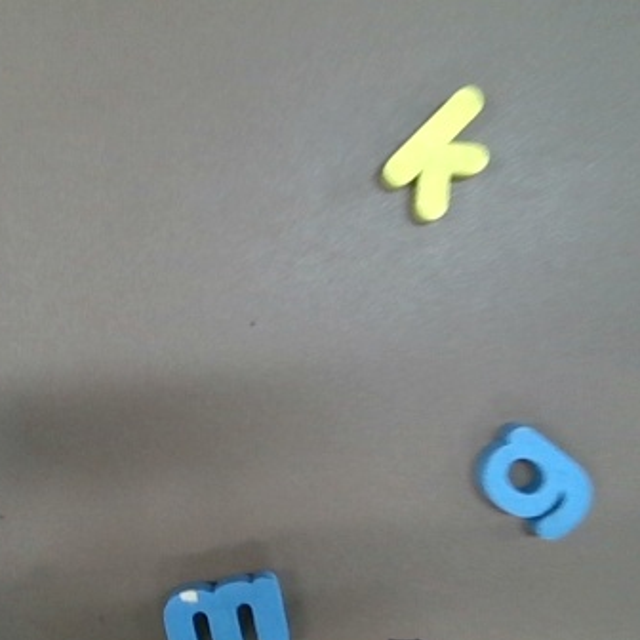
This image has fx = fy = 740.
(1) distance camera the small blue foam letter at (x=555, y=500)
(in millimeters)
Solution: 215 millimeters
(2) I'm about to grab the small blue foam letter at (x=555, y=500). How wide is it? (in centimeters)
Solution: 2.4 centimeters
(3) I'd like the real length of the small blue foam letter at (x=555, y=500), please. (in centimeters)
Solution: 3.4 centimeters
